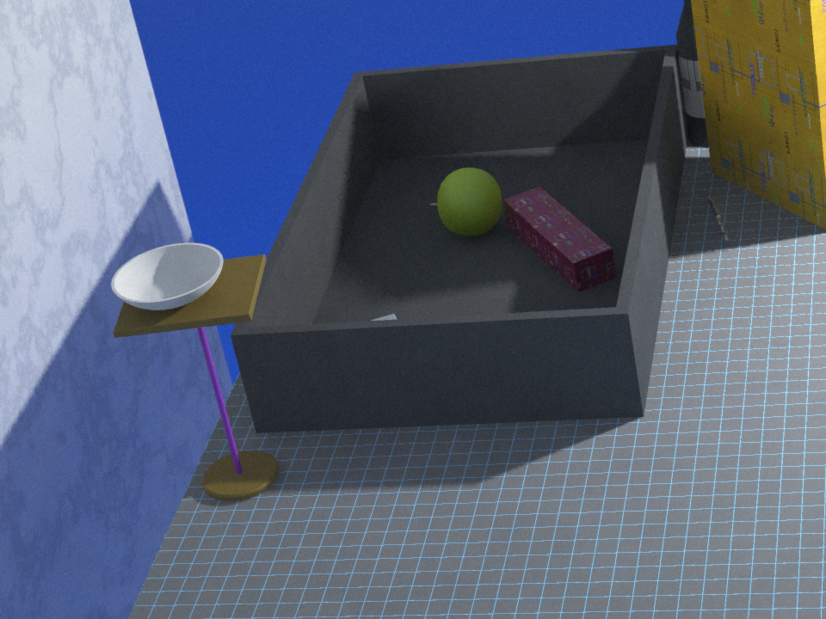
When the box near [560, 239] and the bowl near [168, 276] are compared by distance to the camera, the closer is the bowl.
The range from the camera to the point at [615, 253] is 2.31 m.
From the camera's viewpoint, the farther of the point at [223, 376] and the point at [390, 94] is the point at [223, 376].
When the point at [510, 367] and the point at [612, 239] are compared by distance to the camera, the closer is the point at [510, 367].
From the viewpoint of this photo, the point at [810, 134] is 2.22 m away.
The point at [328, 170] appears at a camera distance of 2.39 m.
